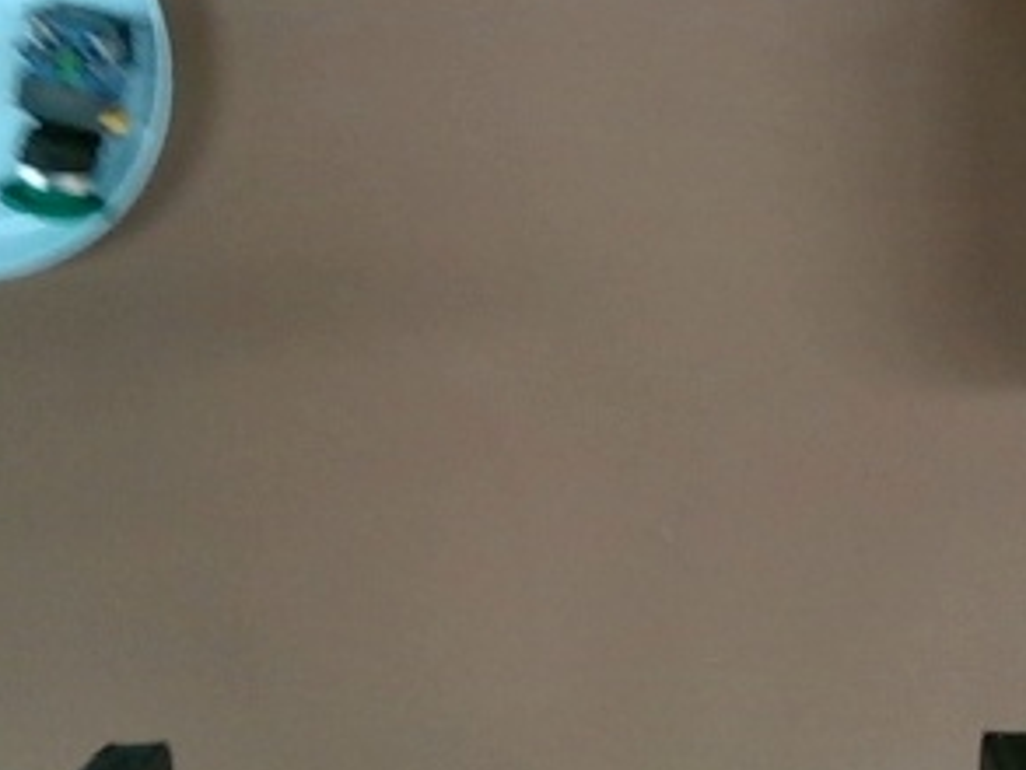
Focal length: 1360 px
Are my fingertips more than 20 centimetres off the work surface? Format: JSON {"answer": true}
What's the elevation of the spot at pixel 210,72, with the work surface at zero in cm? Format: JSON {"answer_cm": 0.0}
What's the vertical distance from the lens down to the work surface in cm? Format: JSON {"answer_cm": 52.7}
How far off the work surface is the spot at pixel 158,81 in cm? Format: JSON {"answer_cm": 1.5}
